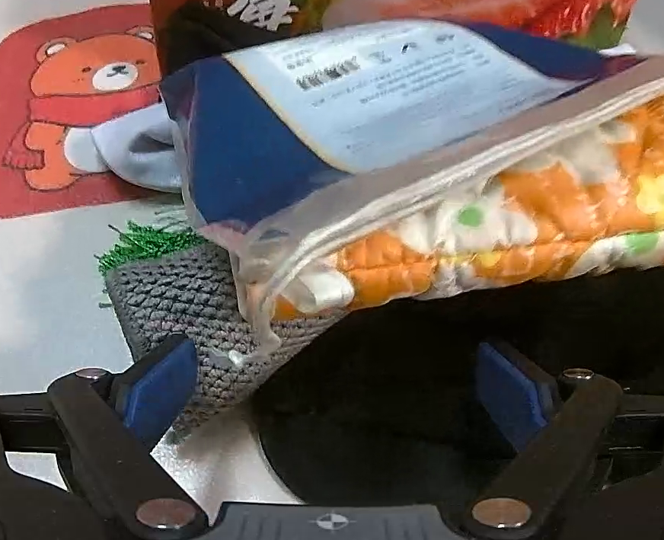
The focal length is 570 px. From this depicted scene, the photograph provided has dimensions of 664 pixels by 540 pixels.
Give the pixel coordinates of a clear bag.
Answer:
[420,123]

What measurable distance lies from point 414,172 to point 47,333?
156mm

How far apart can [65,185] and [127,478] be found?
0.209 m

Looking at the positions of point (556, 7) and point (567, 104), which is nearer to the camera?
point (567, 104)

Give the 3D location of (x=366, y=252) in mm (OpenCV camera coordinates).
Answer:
(8, -4, 131)

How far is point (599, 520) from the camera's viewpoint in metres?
0.057

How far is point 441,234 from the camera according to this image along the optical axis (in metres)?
0.132

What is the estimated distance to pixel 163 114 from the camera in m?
0.235

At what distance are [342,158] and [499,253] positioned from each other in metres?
0.051

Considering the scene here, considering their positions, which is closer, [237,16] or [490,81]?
[490,81]

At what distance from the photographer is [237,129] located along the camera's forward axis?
0.168 metres

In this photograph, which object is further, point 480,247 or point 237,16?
point 237,16

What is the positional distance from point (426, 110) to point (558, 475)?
12.8cm

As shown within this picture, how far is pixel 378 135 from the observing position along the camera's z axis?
16.2 cm

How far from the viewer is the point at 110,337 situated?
0.674 feet

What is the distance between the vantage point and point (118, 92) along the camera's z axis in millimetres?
281

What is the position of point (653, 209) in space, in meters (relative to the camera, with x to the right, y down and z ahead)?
(0.089, -0.015, 0.138)

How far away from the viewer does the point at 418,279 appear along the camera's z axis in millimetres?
132
